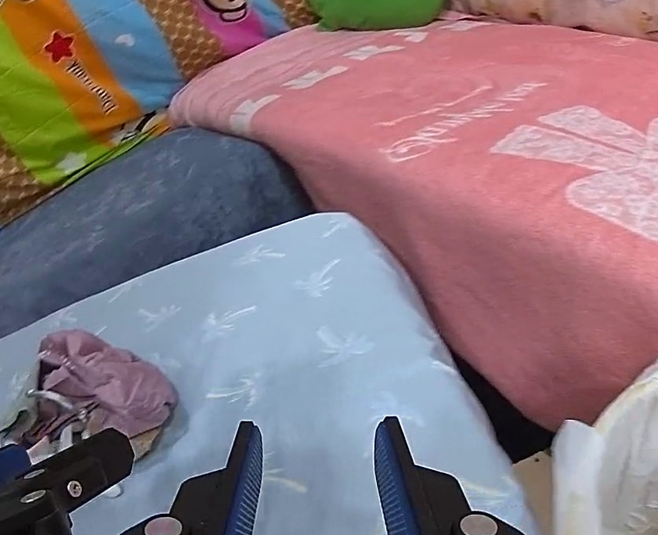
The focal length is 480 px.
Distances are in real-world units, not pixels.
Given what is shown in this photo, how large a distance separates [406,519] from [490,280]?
40.8 cm

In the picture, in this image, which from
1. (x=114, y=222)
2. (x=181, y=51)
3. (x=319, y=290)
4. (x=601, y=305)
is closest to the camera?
(x=601, y=305)

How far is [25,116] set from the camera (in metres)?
0.808

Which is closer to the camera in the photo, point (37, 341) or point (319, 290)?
point (319, 290)

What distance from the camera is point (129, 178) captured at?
88.5 centimetres

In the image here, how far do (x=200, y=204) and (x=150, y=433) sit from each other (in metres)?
0.490

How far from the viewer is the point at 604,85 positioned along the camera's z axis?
0.570m

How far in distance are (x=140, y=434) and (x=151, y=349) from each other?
130 millimetres

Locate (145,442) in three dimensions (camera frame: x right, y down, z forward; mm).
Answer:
(-132, 123, 313)

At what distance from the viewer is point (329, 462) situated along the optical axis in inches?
11.77

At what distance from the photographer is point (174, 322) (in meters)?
0.458

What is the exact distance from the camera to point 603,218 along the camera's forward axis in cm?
35.6

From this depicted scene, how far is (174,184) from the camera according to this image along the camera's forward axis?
77.4 cm

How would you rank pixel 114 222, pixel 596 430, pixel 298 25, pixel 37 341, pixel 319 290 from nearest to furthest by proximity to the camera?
pixel 596 430 < pixel 319 290 < pixel 37 341 < pixel 114 222 < pixel 298 25

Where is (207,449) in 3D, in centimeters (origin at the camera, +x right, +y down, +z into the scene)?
(-8.9, 13.1, 32.9)

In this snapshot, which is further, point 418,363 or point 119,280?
point 119,280

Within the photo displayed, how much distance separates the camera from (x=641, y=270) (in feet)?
1.031

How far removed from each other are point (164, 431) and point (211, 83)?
0.843 metres

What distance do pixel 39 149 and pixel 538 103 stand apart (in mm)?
914

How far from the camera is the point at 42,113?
2.726 ft

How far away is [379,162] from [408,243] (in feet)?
0.322

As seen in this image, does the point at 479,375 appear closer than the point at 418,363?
No

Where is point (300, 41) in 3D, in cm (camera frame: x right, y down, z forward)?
(-6.5, -54.5, 107.9)
